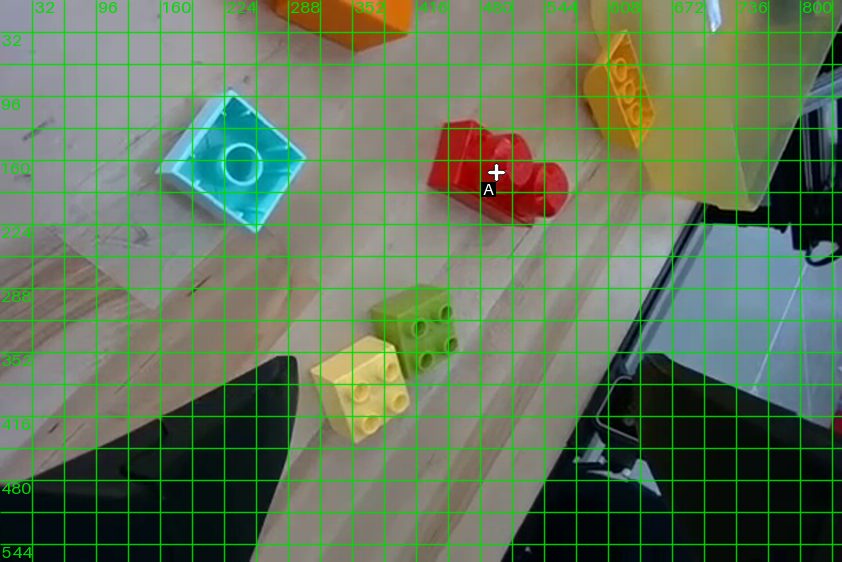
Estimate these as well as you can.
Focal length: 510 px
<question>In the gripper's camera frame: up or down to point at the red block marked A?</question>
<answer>Up.</answer>
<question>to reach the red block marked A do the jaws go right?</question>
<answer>Yep.</answer>
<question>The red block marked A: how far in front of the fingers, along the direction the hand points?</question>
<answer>Roughly 12.7 centimeters.</answer>
